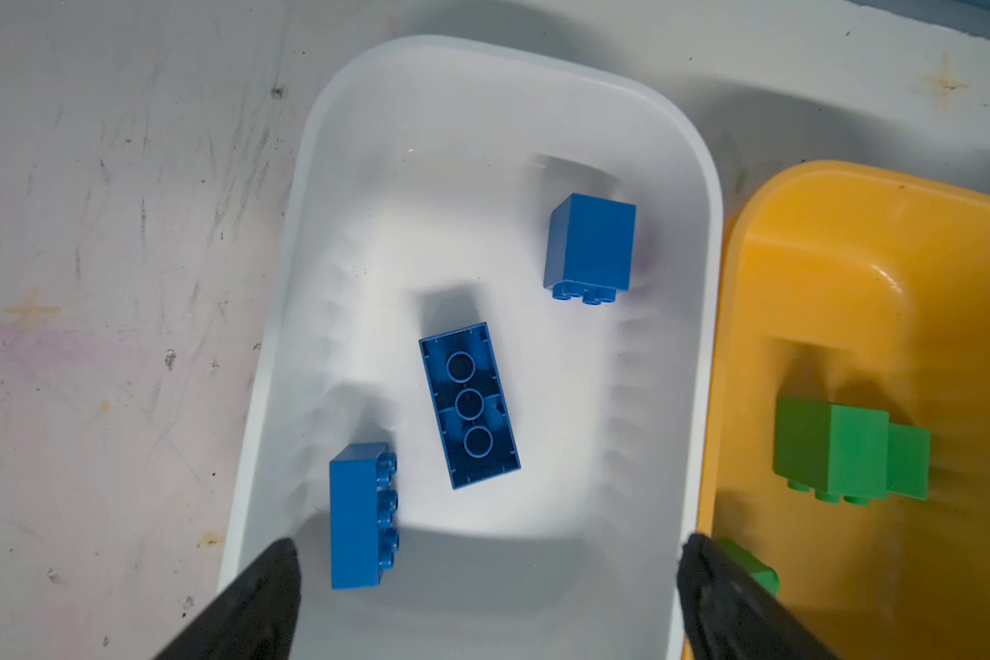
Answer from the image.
Input: Should a planner that only sees the right half of the picture be able to grasp the green brick located at <910, 439>?
Output: Yes
Input: Should someone push the green brick located at <910, 439> rightward, as the camera sees it, to bring it within the gripper's reach?
Output: No
Input: Which side of the blue brick located at <590, 225>, left or right, should a spoon go if it must sit between the blue brick located at <590, 225> and the small blue lego located at <364, 467> in the picture?
Output: Left
Input: To open up the sideways distance to the small blue lego located at <364, 467>, should the arm shift right or left as seen by the wrist camera?
Output: Right
